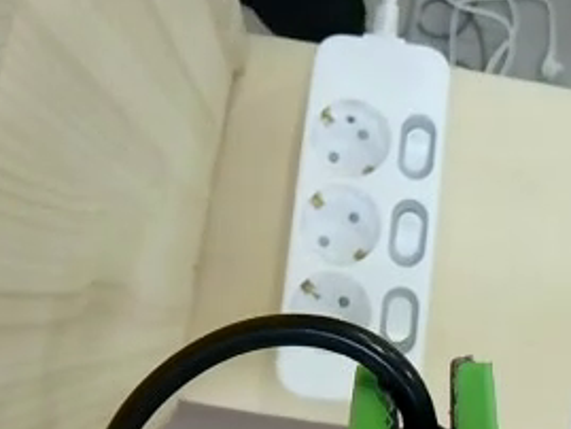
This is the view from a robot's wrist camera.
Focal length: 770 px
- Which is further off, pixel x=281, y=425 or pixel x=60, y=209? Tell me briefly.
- It's pixel x=281, y=425.
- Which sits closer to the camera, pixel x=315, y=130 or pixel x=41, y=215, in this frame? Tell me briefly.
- The closer one is pixel x=41, y=215.
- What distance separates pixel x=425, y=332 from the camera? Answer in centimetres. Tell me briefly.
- Pixel x=425, y=332 sits about 39.4 centimetres away.
